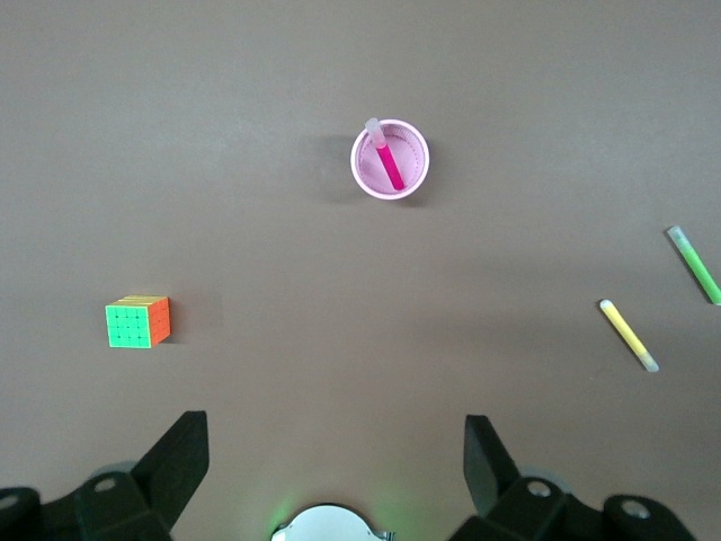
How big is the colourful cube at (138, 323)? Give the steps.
True size ≈ 7.5 cm
Edge pixels: (138, 295), (138, 347)
Size in the image = 347 - 295 = 52 px
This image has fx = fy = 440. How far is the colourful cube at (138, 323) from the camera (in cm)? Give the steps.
Distance from the camera = focal length · true size / size in the image = 440 · 7.5 / 52 = 63.5 cm
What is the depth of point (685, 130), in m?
0.572
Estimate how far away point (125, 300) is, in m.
0.626
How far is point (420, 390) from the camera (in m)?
0.658
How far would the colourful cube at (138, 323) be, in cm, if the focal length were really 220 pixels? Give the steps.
Distance from the camera = focal length · true size / size in the image = 220 · 7.5 / 52 = 31.7 cm
